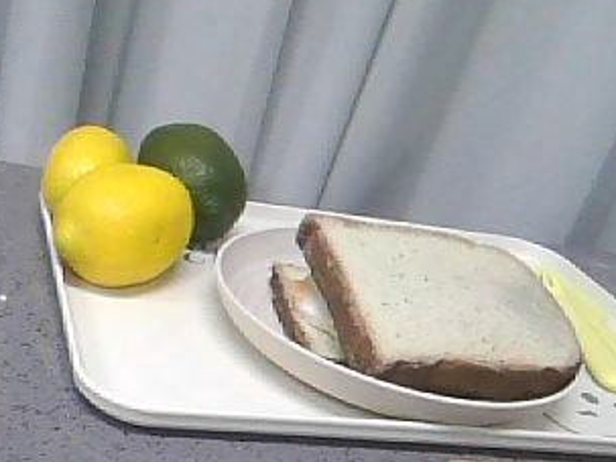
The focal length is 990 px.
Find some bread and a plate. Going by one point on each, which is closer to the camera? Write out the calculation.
Bread: pixel (438, 312), depth ≈ 49.3 cm
Plate: pixel (244, 261), depth ≈ 57.7 cm
Compare the depths: 49.3 < 57.7
Closer to the camera: bread
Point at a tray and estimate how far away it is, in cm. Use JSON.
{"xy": [163, 359], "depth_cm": 48.5}
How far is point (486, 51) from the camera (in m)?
0.744
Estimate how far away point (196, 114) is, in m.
0.680
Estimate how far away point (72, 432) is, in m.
0.414
